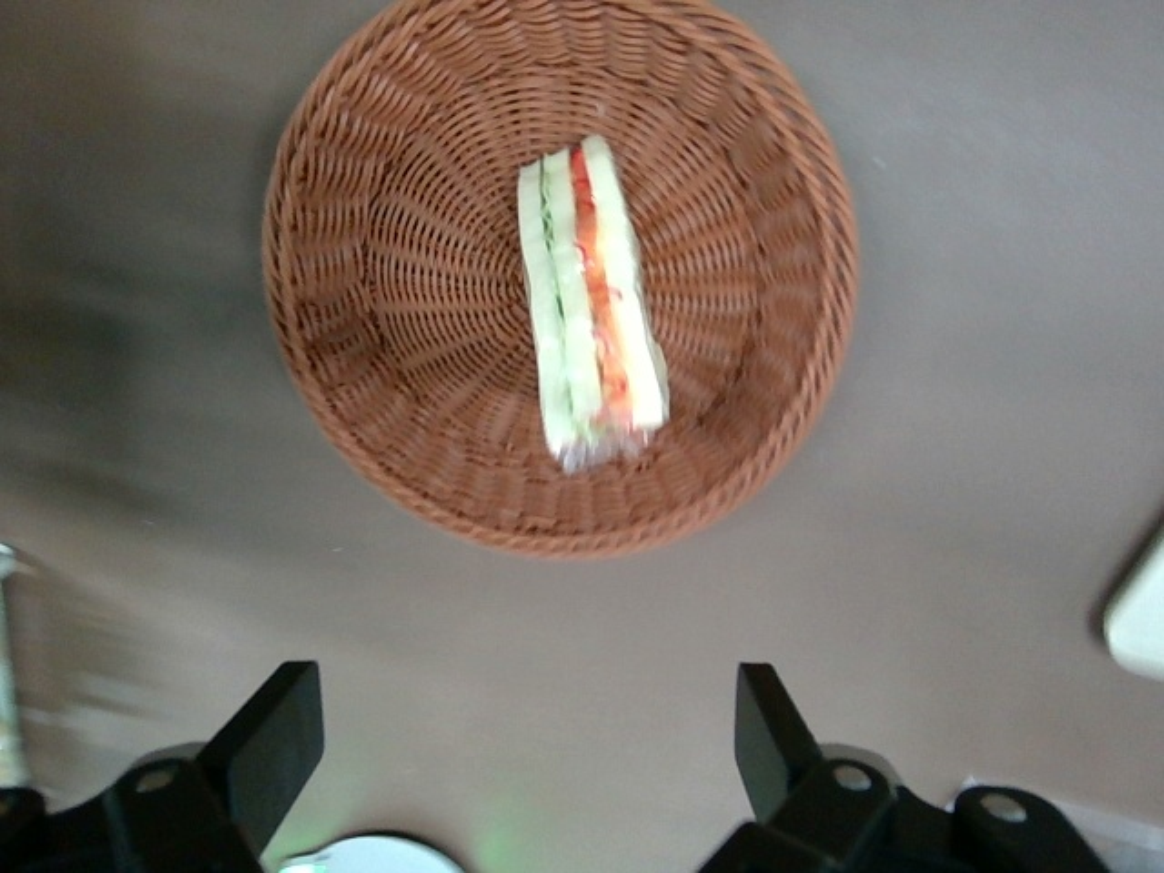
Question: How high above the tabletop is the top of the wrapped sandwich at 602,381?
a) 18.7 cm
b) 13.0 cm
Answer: b

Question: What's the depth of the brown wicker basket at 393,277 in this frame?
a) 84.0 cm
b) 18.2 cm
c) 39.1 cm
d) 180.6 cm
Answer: c

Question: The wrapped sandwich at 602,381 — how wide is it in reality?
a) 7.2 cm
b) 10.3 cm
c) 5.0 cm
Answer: c

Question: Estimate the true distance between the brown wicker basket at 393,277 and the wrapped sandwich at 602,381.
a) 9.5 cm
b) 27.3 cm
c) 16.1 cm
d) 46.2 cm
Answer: c

